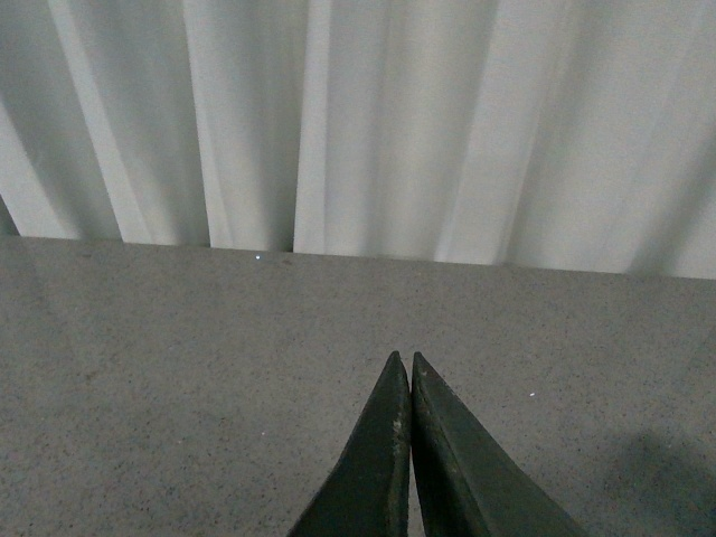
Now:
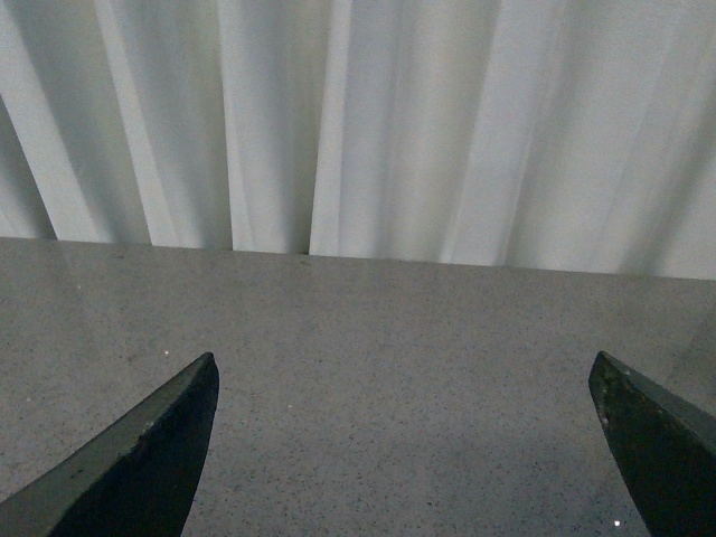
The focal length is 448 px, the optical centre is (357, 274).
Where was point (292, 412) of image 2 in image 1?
[266, 441]
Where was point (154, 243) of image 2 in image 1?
[125, 239]
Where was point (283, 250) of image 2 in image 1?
[265, 246]
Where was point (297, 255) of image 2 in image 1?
[279, 253]
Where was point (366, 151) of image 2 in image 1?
[353, 141]
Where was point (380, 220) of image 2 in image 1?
[370, 216]
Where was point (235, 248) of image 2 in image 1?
[213, 245]
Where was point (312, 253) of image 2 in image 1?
[296, 250]
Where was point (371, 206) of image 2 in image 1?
[360, 200]
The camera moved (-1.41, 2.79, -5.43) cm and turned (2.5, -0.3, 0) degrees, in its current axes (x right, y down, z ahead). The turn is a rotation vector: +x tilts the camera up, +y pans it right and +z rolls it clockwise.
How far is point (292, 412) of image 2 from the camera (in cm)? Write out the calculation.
Match in image 1: (266, 441)
Lens distortion: small
Without the rotation = (266, 441) rotated by (-2.5, 0.3, 0) degrees = (267, 463)
Disparity in y = 463 − 412 = 51 px
Pixels from centre = 463 − 274 = 189 px
Depth = (focal length × move down − pixels from centre × move ahead) / disparity = (448 × 2.79 − 189 × (-5.43)) / 51 = (1249.92 − (-1026.27)) / 51 = 2276.19 / 51 = 44.6 cm
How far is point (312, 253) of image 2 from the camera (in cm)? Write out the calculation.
Match in image 1: (296, 250)
Lens distortion: small
Without the rotation = (296, 250) rotated by (-2.5, 0.3, 0) degrees = (298, 270)
Disparity in y = 270 − 253 = 17 px
Pixels from centre = 270 − 274 = -4 px
Depth = (focal length × move down − pixels from centre × move ahead) / disparity = (448 × 2.79 − (-4) × (-5.43)) / 17 = (1249.92 − 21.72) / 17 = 1228.2 / 17 = 72.2 cm
